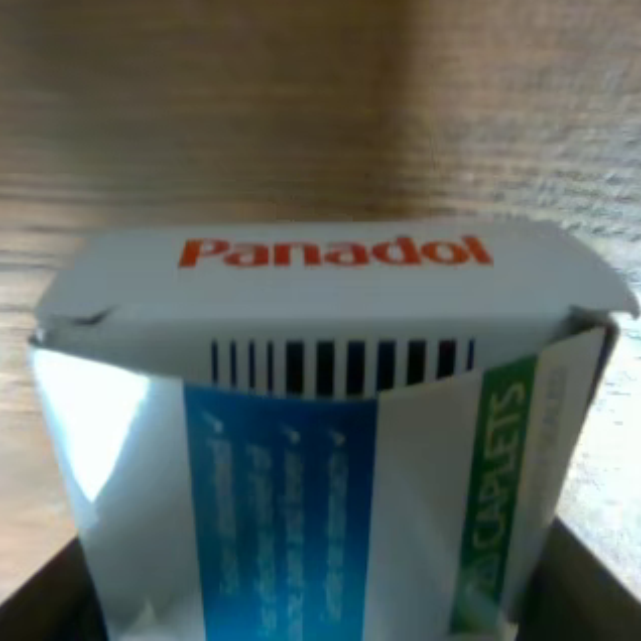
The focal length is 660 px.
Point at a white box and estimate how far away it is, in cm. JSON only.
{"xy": [315, 381], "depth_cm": 5.4}
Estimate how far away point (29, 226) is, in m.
0.127
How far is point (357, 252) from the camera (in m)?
0.065
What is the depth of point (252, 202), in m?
0.115
